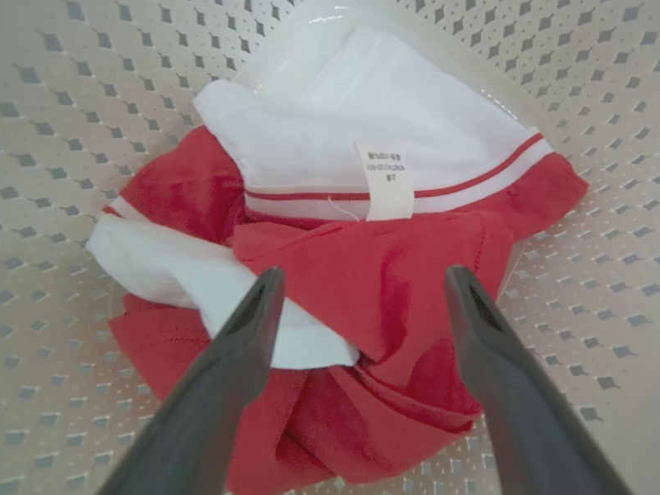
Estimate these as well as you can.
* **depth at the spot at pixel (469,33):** 18.7 cm
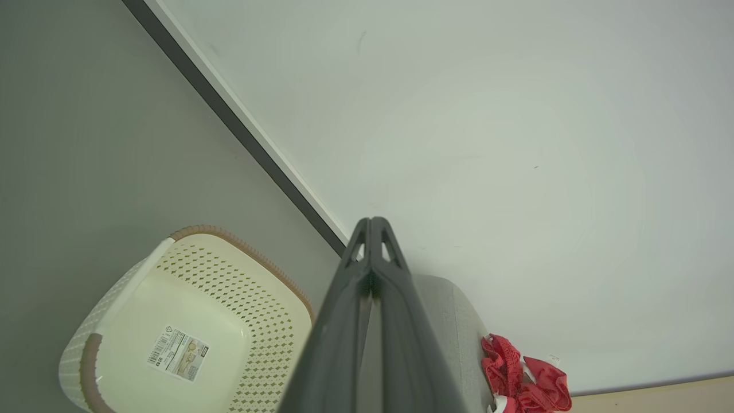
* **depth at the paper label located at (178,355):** 41.7 cm
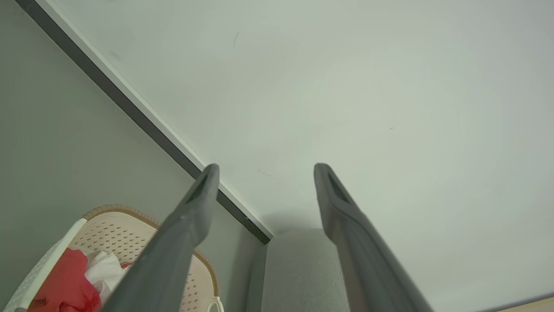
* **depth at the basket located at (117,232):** 38.1 cm
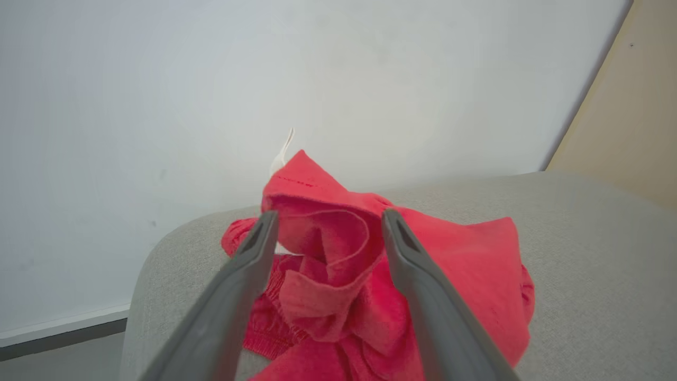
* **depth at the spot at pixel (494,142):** 69.3 cm
